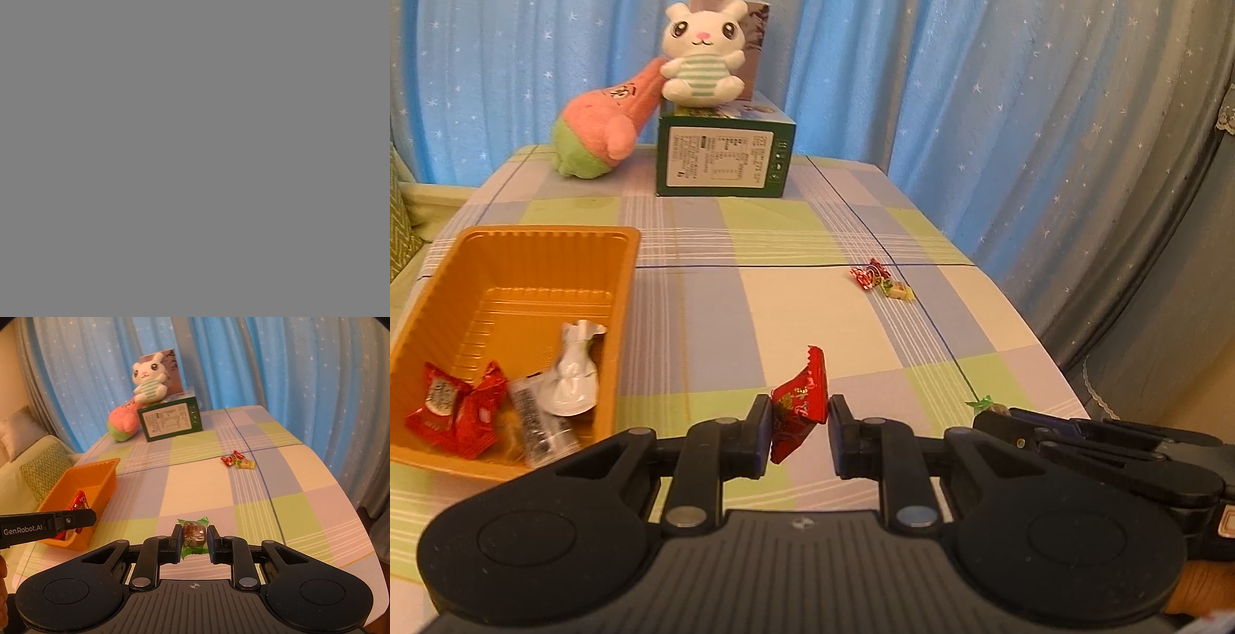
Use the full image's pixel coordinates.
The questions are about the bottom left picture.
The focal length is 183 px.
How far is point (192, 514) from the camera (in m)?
0.344
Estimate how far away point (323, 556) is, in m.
0.215
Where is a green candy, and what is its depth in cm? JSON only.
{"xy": [194, 532], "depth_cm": 13.1}
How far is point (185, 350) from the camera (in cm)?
63.6
